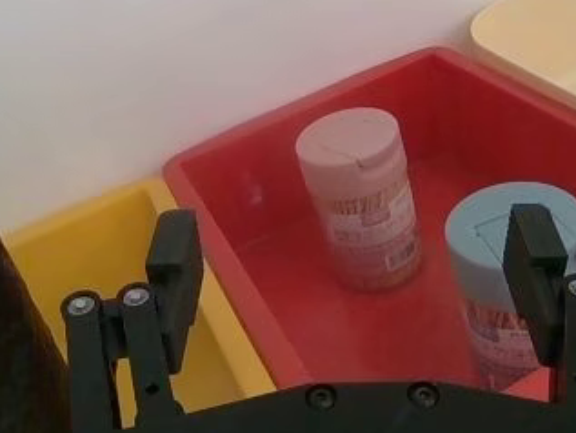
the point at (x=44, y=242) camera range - 372 mm
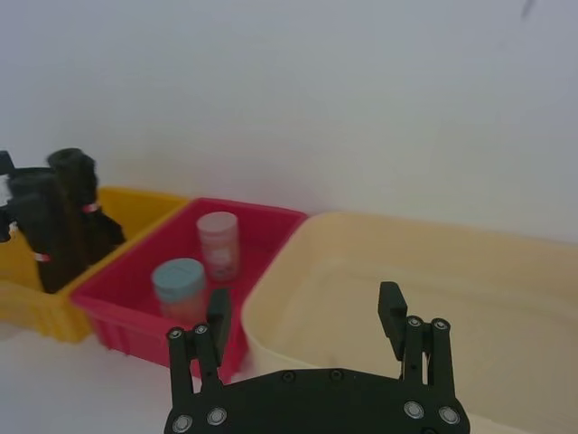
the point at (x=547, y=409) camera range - 313 mm
